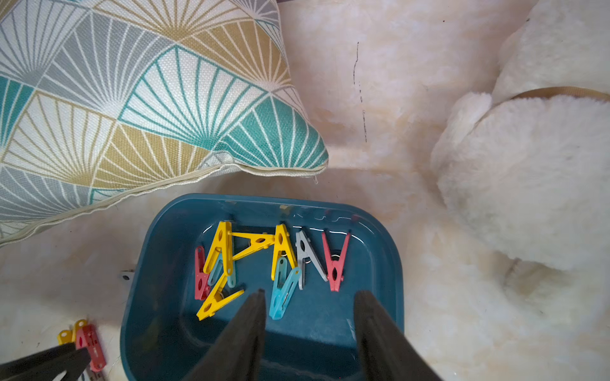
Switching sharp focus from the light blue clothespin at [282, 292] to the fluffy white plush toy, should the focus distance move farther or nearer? Nearer
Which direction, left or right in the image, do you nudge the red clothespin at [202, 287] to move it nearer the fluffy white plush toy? Right
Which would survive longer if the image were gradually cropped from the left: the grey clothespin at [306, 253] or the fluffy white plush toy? The fluffy white plush toy
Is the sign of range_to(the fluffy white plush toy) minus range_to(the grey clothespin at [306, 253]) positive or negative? Negative
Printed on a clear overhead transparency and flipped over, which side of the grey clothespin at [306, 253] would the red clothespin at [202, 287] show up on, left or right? Right
